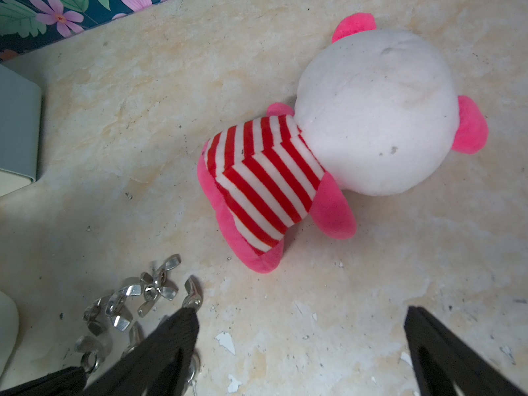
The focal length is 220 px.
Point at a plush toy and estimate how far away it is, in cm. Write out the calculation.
Pixel: (376, 125)
Endpoints: (216, 216), (445, 62)
Size in the image = sqrt((445 - 216)^2 + (216 - 62)^2) = 276 px
True size ≈ 16.7 cm
Distance = focal length * true size / size in the image = 220 * 16.7 / 276 = 13.3 cm
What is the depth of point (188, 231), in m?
0.22
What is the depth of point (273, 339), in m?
0.18
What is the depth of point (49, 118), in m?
0.29
